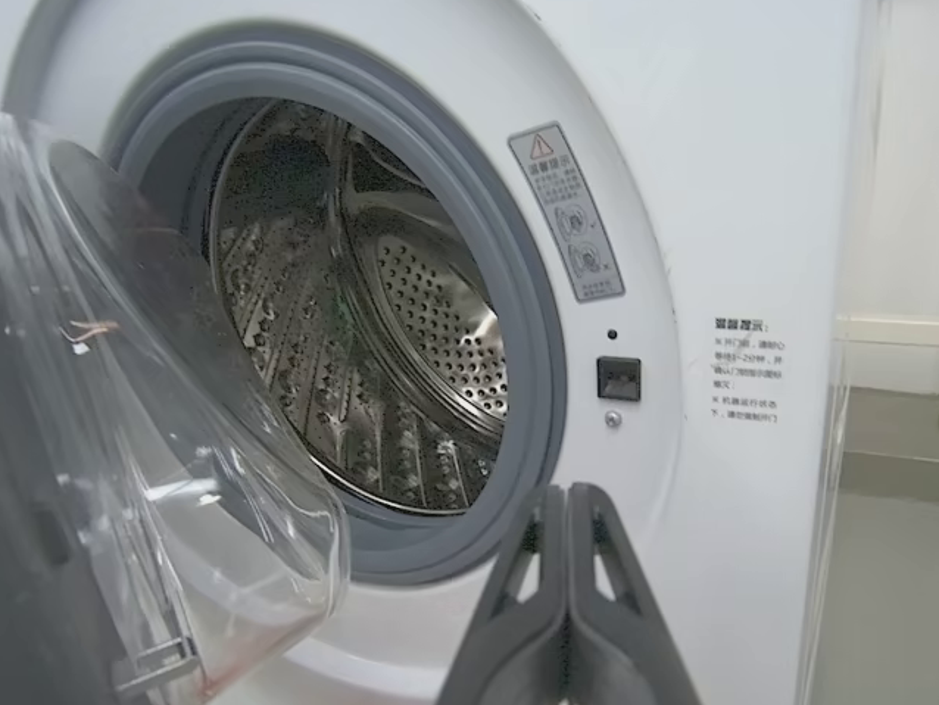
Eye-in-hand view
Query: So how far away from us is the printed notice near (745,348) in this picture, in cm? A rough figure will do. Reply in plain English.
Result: In this image, the depth of the printed notice near (745,348) is roughly 30 centimeters.
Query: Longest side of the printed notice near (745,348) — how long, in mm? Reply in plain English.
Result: The longest visible dimension of the printed notice near (745,348) is 45 millimeters.
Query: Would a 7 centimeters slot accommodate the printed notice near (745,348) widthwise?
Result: yes
